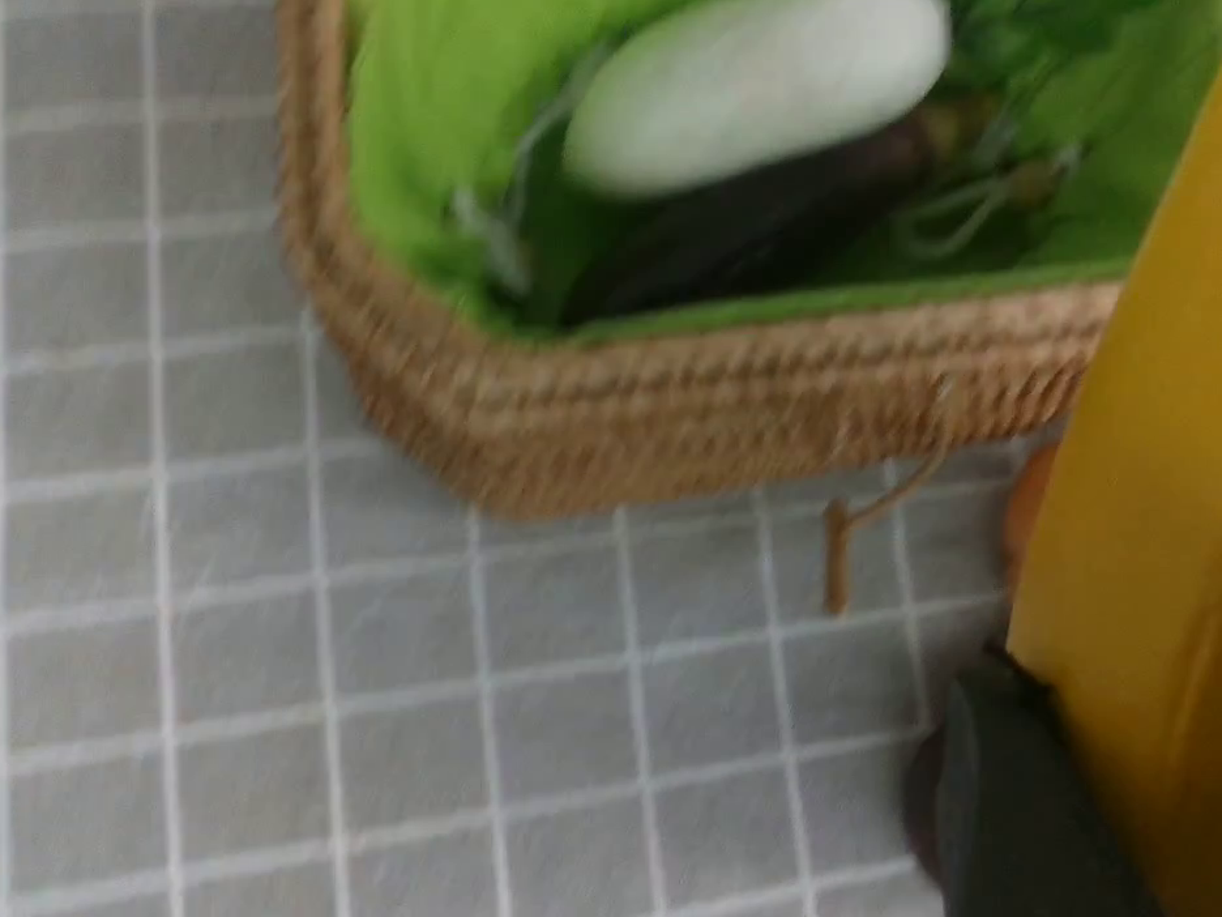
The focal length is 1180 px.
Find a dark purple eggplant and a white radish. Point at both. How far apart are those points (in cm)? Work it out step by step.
Dark purple eggplant: pixel (740, 235), depth ~ 37.0 cm
White radish: pixel (799, 59), depth ~ 37.4 cm
Offset across the image ~ 5.9 cm
Depth offset = 37.4 - 37.0 = 0.4 cm
Total distance = sqrt(offset across the image**2 + depth offset**2) = sqrt(5.9**2 + 0.4**2) = 5.9 cm
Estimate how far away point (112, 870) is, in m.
0.366
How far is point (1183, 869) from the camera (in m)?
0.092
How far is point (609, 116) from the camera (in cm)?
36.2
